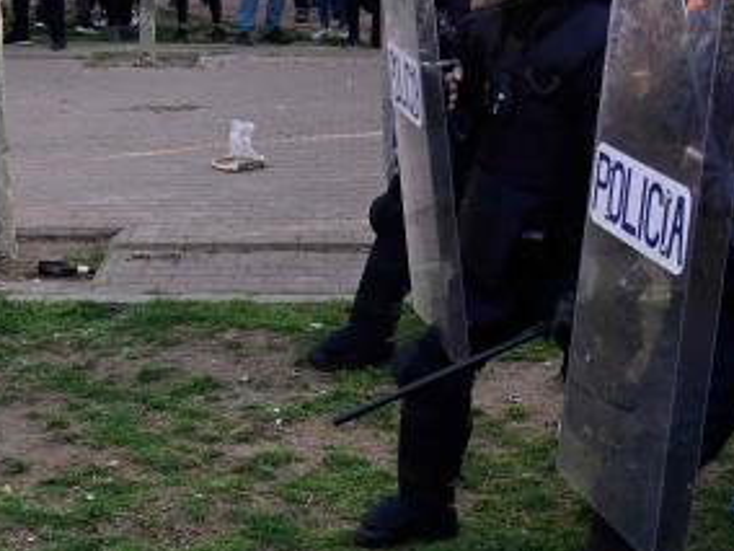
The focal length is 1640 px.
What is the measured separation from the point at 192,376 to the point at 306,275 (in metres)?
1.55

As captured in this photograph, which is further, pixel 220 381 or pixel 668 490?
pixel 220 381

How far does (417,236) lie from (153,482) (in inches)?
46.9

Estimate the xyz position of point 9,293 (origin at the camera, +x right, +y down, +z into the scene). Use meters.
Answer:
(-1.56, 0.08, 7.46)

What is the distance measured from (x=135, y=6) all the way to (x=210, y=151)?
21.2ft

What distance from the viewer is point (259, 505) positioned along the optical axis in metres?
5.15

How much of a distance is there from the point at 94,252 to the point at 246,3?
7.84 metres

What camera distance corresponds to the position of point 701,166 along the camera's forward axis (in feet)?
10.7

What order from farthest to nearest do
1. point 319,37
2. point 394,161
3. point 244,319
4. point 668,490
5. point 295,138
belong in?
point 319,37, point 295,138, point 244,319, point 394,161, point 668,490

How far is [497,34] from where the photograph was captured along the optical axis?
14.9 ft

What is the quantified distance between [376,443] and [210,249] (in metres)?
2.78

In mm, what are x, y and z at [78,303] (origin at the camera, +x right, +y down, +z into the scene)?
(-1229, 119, 7256)

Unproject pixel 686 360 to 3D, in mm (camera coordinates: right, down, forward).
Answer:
(665, 179, 3371)

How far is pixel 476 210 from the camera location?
4528 mm

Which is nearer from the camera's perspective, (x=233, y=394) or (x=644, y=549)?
(x=644, y=549)

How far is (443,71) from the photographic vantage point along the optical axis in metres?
4.65

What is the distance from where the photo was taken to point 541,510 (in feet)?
16.7

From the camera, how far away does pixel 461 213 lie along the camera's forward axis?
15.1 ft

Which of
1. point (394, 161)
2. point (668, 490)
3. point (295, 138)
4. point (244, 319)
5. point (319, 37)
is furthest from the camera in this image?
point (319, 37)

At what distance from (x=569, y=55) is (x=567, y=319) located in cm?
78

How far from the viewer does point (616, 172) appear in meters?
3.60

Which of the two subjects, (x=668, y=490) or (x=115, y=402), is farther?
(x=115, y=402)

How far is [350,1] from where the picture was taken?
1555cm
